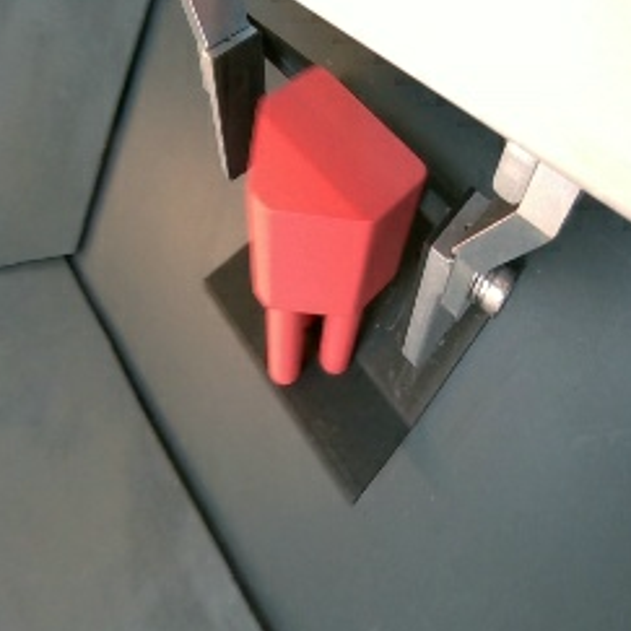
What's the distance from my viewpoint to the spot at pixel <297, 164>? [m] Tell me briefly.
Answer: 0.12 m, roughly.
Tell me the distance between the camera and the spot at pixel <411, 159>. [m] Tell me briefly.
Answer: The camera is 0.13 m from the spot at pixel <411, 159>.
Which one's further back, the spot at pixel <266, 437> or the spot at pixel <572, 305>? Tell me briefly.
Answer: The spot at pixel <266, 437>, it's more distant.
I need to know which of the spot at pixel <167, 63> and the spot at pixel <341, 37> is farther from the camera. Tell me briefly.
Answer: It would be the spot at pixel <167, 63>.
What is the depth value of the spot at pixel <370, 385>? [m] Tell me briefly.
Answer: About 0.21 m.
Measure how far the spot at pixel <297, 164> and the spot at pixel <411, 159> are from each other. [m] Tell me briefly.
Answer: Looks like 0.04 m.
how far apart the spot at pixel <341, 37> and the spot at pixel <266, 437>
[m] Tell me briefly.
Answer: Just about 0.18 m.
